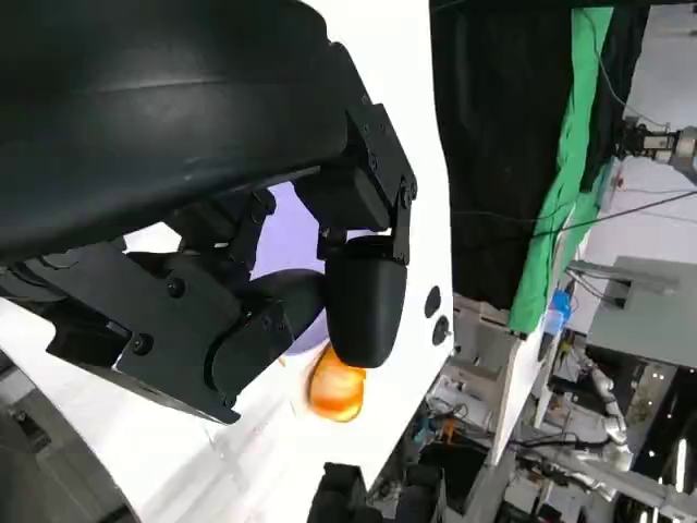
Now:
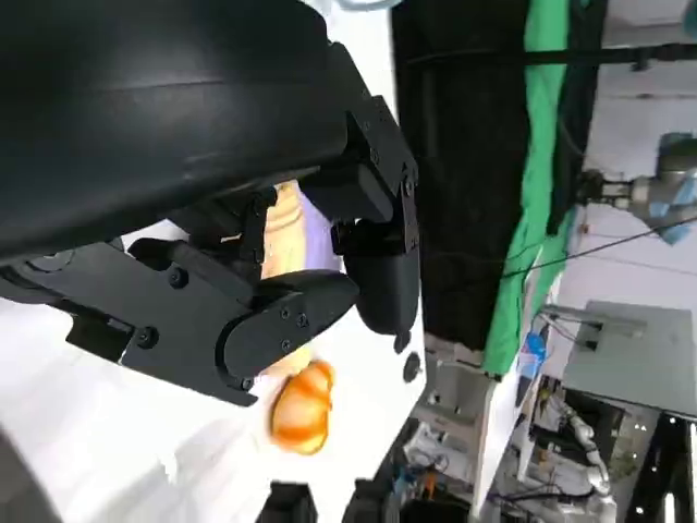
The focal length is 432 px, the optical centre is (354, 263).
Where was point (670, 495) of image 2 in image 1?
[683, 440]
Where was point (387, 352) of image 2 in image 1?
[417, 318]
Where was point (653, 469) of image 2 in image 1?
[669, 415]
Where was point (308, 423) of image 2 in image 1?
[344, 395]
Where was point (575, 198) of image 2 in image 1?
[612, 151]
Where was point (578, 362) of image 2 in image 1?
[605, 319]
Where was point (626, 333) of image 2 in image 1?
[657, 291]
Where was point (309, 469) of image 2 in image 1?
[344, 432]
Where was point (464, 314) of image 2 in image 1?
[492, 273]
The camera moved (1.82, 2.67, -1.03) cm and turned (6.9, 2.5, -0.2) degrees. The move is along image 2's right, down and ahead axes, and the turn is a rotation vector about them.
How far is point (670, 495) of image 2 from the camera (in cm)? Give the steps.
Same point in image 1: (683, 440)
Lens distortion: small
Without the rotation = (683, 440) rotated by (-6.9, -2.5, 0.2) degrees = (671, 498)
Parallax in y = 498 - 495 = 3 px, too small to triangulate
Depth ≈ 416.9 cm
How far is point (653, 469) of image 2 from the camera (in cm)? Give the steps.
Same point in image 1: (669, 415)
Lens distortion: small
Without the rotation = (669, 415) rotated by (-6.9, -2.5, 0.2) degrees = (655, 472)
Parallax in y = 472 - 469 = 3 px, too small to triangulate
Depth ≈ 451.0 cm
